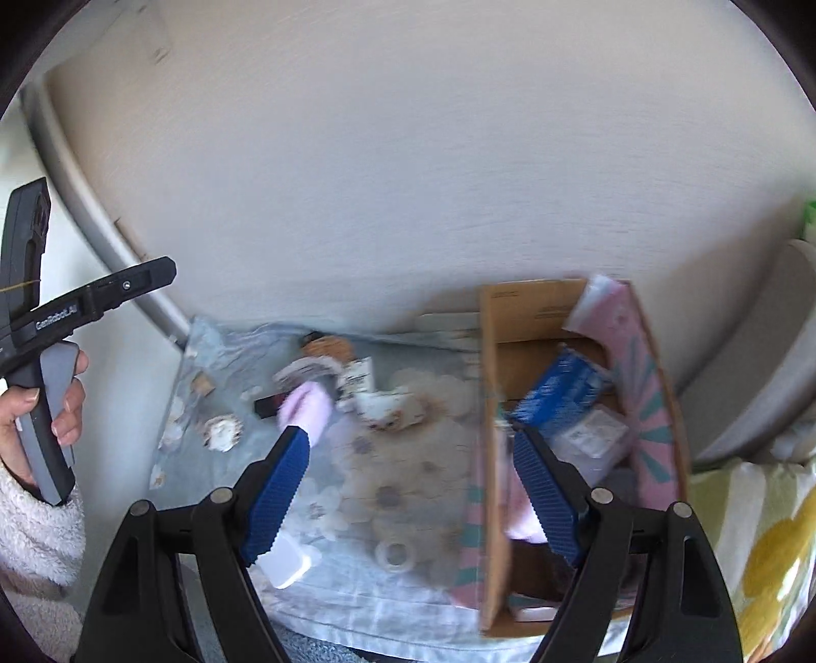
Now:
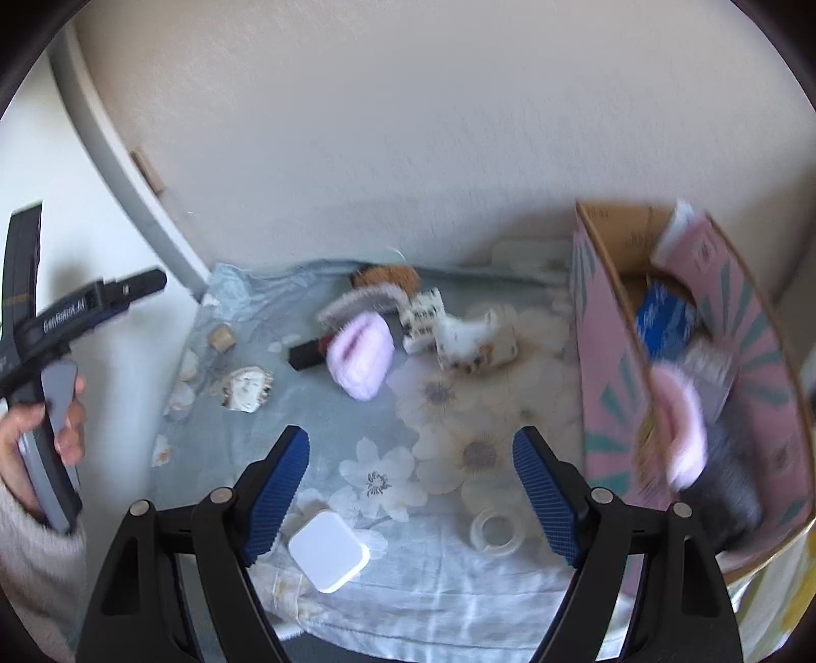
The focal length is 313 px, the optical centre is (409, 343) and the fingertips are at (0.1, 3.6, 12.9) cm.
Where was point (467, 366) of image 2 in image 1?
[382, 428]
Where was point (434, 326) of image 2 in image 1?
[356, 396]
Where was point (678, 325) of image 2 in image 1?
[579, 391]
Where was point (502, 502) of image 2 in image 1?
[401, 533]
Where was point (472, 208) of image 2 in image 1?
[397, 287]
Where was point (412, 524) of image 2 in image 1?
[338, 543]
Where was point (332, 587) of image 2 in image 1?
[283, 585]
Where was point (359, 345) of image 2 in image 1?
[303, 405]
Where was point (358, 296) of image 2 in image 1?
[303, 364]
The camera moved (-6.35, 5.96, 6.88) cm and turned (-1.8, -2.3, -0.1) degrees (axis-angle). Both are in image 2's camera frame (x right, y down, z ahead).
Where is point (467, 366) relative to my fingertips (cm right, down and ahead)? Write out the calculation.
Match in image 1: (382, 428)
Lens distortion: small
With the camera's turn undone = (382, 428) rotated by (1.8, 2.3, 0.1) degrees = (395, 417)
Parallax in x = 395 − 467 = -72 px
Pixels from centre = 395 − 409 = -14 px
Depth = (focal length × move right − pixels from centre × move ahead) ÷ parallax = (313 × (-6.35) − (-14) × 6.88) ÷ (-72) = (-1987.55 − (-96.32)) ÷ (-72) = -1891.23 ÷ (-72) = 26.3 cm
Right of the camera = (x − centre x) × depth ÷ focal length = (467 − 409) × 26.3 ÷ 313 = 4.9 cm
Down from the camera = (y − centre y) × depth ÷ focal length = (366 − 343) × 26.3 ÷ 313 = 1.9 cm
Offset = (right, down, depth) − fingertips = (4.9, 1.9, 26.3) − (0.1, 3.6, 12.9) = (4.8, -1.7, 13.4) cm
Is that point where the fingertips would close? no
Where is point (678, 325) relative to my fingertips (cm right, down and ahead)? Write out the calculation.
Match in image 1: (579, 391)
Lens distortion: too large to triangulate
Depth by eye ≈ 21.0 cm
Right of the camera ≈ 25.0 cm
Down from the camera ≈ -1.7 cm
Offset = (right, down, depth) − fingertips = (25.0, -1.7, 21.0) − (0.1, 3.6, 12.9) = (24.9, -5.3, 8.1) cm
Is that point where the fingertips would close? no
